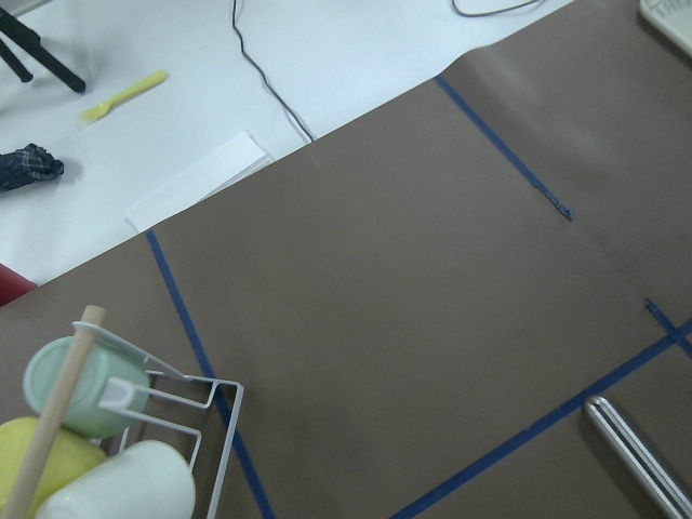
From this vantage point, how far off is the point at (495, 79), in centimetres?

It's roughly 62.2 centimetres from the lens.

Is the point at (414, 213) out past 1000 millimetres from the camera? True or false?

false

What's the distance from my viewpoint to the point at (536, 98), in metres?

That's 0.601 metres.

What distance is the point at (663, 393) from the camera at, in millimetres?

It's about 447 millimetres away.

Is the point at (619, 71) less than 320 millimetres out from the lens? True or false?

false

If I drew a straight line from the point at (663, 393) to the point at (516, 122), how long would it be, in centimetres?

Close to 32.6 centimetres.

